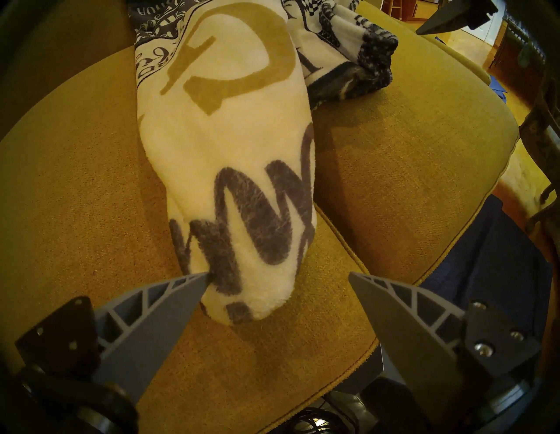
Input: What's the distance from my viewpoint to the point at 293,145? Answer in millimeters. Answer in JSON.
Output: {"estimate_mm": 138}
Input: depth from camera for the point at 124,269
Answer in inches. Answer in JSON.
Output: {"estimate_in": 6.2}
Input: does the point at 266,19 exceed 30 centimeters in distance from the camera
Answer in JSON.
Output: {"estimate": false}
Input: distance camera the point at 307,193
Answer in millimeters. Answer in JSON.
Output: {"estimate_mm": 134}
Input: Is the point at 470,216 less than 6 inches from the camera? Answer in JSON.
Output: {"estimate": false}
